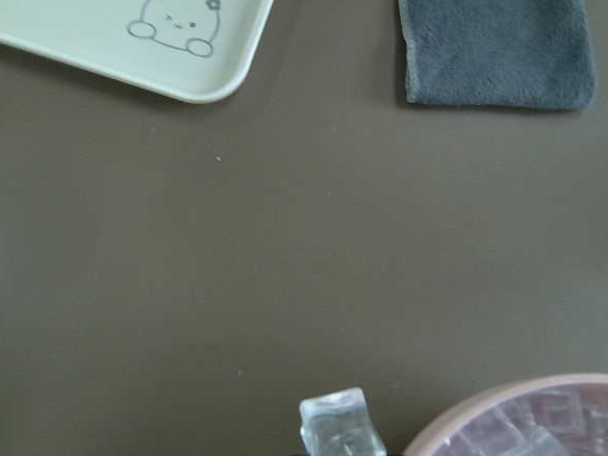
(1) In terms of depth, which comes first from the camera: the spot at column 513, row 415 or the spot at column 596, row 307?
Solution: the spot at column 513, row 415
(2) In terms of depth, which comes first from the camera: the spot at column 574, row 412 or the spot at column 279, row 165?
Solution: the spot at column 574, row 412
(3) Please report the distance between the lens and the spot at column 285, row 90.
Solution: 32.1 cm
(4) For this image, determine the depth of the spot at column 447, row 398.
Solution: 29.2 cm
(5) How far away from the viewer does the spot at column 345, row 263 sit?
Solution: 30.4 cm
